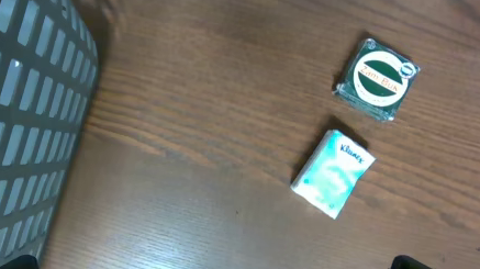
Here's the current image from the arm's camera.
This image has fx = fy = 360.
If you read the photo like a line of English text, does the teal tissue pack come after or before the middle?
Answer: after
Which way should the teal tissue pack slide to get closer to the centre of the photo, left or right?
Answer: left
